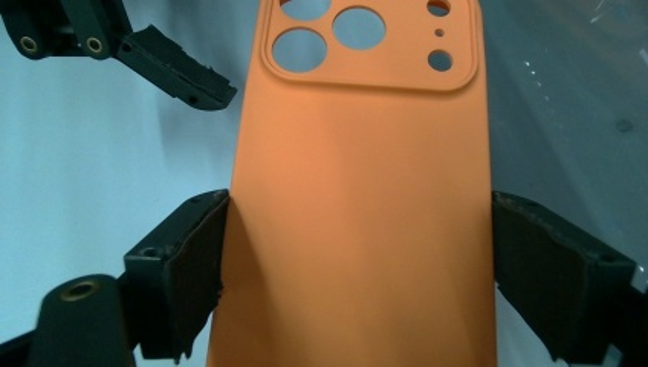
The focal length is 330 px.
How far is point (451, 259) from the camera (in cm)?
7.7
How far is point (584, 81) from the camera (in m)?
0.176
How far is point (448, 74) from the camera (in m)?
0.085
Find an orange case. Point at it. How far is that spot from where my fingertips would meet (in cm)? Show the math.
Where the fingertips would meet: at (349, 202), depth ≈ 11.2 cm
Orange case: at (358, 254), depth ≈ 7.7 cm
Ahead = object depth − fingertip depth = 7.7 − 11.2 = -3.5 cm
Right of the fingertips ≈ -0.1 cm
Down from the fingertips ≈ 1.0 cm
Straight-line distance = √(ahead² + right² + down²) = √((-3.5)² + (-0.1)² + 1.0²) = 3.6 cm
